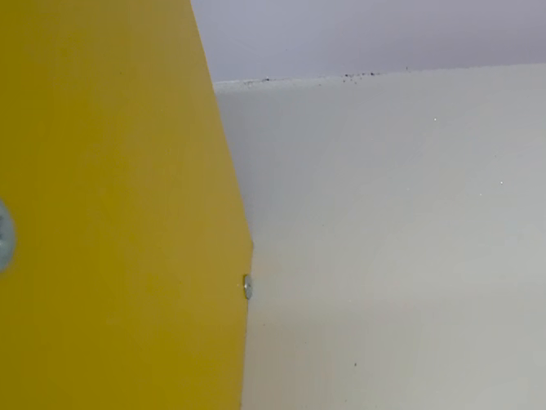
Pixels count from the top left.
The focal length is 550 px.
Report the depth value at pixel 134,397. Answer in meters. ~0.13 m
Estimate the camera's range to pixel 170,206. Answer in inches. ~7 in
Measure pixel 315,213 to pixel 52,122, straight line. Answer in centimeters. ~21 cm
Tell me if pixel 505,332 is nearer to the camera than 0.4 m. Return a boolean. True
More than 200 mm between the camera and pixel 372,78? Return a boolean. True
